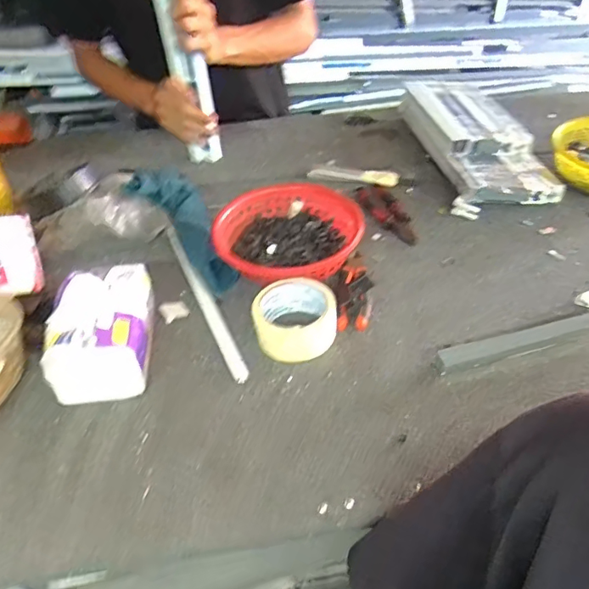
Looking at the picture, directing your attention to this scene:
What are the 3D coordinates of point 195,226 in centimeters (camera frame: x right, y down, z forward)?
(-14.6, -9.9, 78.8)

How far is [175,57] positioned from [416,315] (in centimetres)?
61.3

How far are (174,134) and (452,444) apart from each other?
0.791 m

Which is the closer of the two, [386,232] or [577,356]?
[577,356]

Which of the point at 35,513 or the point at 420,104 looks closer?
the point at 35,513

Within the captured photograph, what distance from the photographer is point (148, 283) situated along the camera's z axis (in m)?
0.638

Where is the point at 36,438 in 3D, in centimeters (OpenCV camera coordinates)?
(-27.7, 15.7, 55.6)

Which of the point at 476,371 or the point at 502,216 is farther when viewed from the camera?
the point at 502,216

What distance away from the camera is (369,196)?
0.847 meters

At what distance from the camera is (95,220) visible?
76.6 cm

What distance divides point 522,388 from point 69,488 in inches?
19.47

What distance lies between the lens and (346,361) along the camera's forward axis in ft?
1.973

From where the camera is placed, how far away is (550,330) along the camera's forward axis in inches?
23.01

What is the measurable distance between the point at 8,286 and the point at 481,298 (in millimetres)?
609

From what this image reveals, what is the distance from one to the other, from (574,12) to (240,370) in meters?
2.531

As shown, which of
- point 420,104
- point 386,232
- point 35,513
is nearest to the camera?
point 35,513

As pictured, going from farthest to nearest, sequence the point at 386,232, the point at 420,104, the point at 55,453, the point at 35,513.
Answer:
the point at 420,104
the point at 386,232
the point at 55,453
the point at 35,513

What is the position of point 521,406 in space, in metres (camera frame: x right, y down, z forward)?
(0.249, 0.124, 0.531)

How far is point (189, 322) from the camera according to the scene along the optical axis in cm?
69.6

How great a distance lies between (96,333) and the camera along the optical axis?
54.5 centimetres

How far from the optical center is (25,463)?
1.759 feet

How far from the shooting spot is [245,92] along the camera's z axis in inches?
43.30

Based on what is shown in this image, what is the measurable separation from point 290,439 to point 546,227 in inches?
20.84
